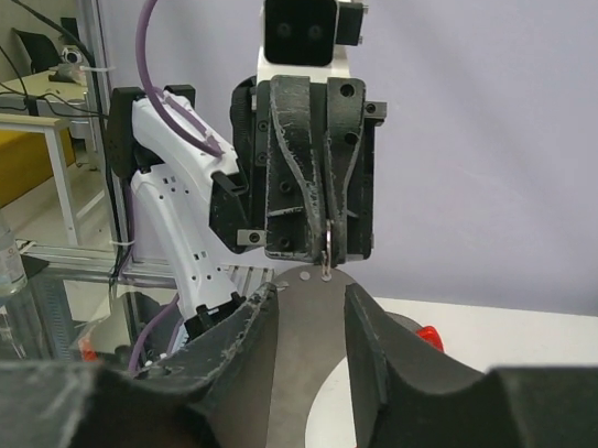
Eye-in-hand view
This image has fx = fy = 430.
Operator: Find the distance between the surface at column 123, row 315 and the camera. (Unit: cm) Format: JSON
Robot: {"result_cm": 80.6}
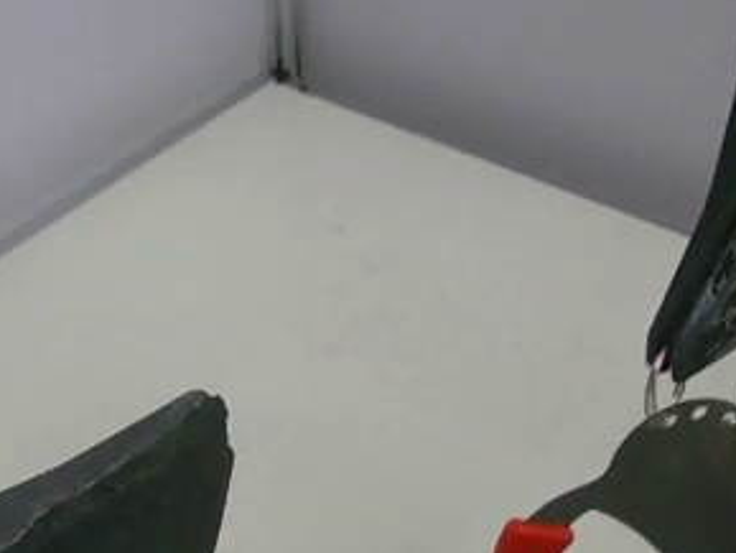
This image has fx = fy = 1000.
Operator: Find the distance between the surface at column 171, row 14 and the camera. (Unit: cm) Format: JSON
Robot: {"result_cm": 95.5}
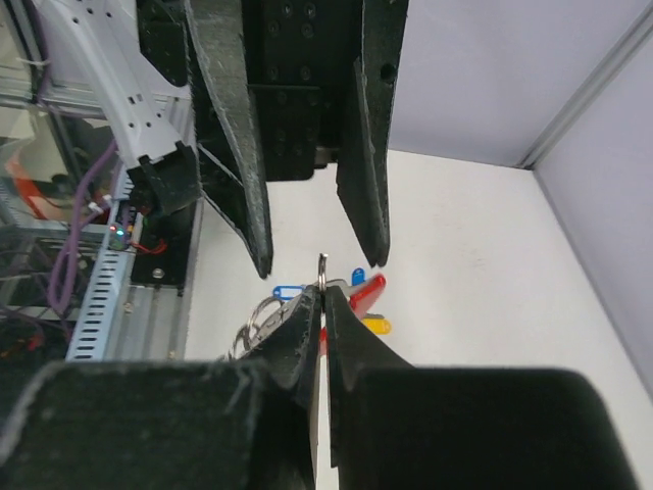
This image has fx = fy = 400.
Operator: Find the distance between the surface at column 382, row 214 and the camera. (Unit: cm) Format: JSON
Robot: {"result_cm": 15.7}
